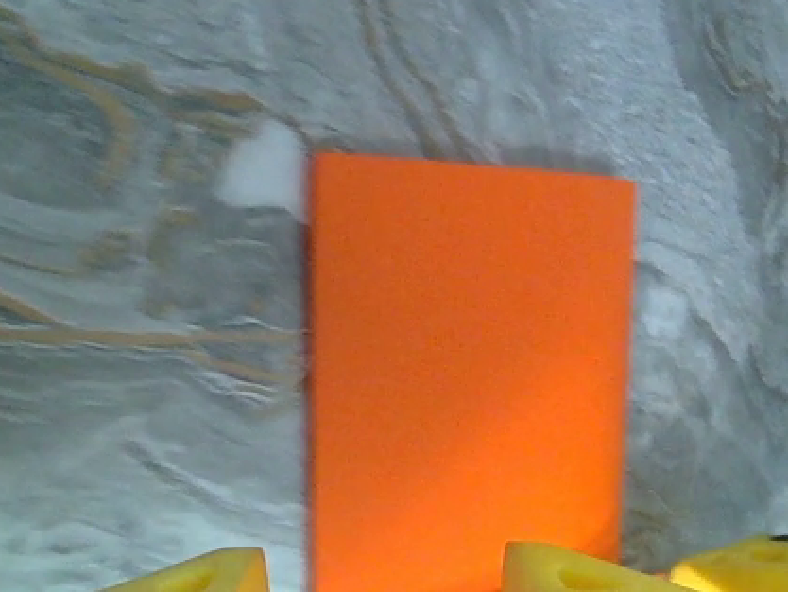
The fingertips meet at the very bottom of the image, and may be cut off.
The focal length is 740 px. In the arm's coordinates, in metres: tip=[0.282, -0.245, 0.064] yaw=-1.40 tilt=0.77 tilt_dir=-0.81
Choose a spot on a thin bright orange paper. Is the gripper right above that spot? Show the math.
Thin bright orange paper: at (471, 286)
Going straight down, the gripper lands at: (204, 492)
Error right in the picture ~ 0.065 m
Error up in the picture ~ 0.036 m
Picture right, in the arm's axes = (cos(yaw), sin(yaw)) = (cos(-1.40), sin(-1.40)) = (0.170, -0.985)
Picture up, in the arm's axes = (-sin(yaw), cos(yaw)) = (0.985, 0.170)
Move = error right * picture right + error up * picture up = 0.065 * (0.170, -0.985) + 0.036 * (0.985, 0.170) = (0.047, -0.058) m
Goal = tip + move = (0.282, -0.245) + (0.047, -0.058) = (0.329, -0.303) m
Length of the move = sqrt(0.047**2 + (-0.058)**2) = 0.075 m
Lined up (within 0.02 m)? 0.075 >= 0.02, so no
